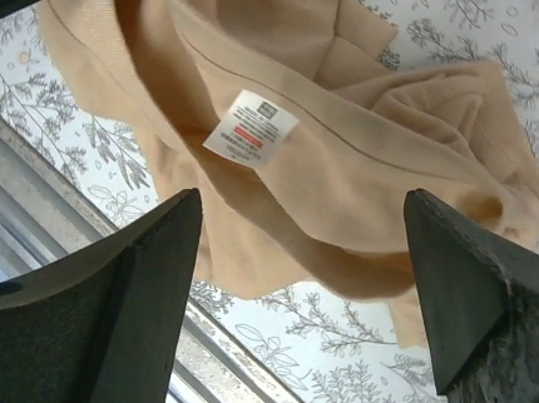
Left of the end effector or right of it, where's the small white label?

left

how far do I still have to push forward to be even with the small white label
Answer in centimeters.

4

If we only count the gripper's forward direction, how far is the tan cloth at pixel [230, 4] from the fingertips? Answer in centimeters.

15

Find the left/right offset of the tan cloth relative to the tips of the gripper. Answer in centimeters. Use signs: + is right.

-4

